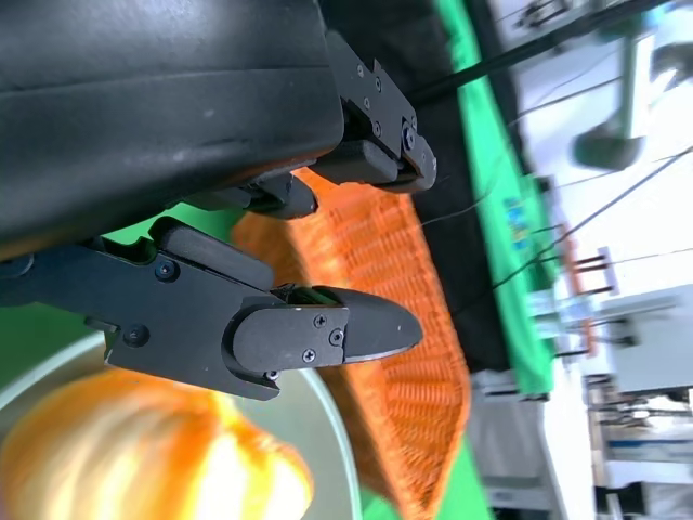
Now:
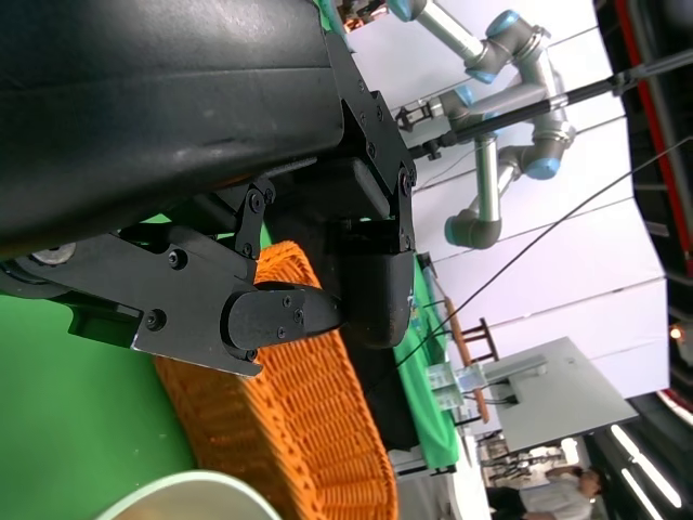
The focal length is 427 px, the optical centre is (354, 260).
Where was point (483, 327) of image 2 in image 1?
[602, 258]
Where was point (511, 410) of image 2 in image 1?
[628, 350]
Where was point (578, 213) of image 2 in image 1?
out of view
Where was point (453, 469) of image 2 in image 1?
[545, 397]
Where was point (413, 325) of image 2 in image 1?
[516, 247]
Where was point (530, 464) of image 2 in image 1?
[648, 415]
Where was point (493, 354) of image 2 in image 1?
[611, 288]
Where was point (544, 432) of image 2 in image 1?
[661, 379]
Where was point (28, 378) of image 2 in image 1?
[117, 235]
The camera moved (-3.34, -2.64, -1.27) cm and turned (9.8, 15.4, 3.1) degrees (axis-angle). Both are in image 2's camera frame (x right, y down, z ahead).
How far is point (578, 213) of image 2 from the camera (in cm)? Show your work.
Match in image 1: out of view, so can't triangulate
Depth by eye ≈ 188.3 cm
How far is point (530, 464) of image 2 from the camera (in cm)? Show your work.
Match in image 1: (648, 415)
Lens distortion: small
With the camera's turn undone = (648, 415) rotated by (-9.8, -15.4, -3.1) degrees = (525, 463)
Parallax in x = 525 − 530 = -5 px, too small to triangulate
Depth by eye ≈ 409.6 cm
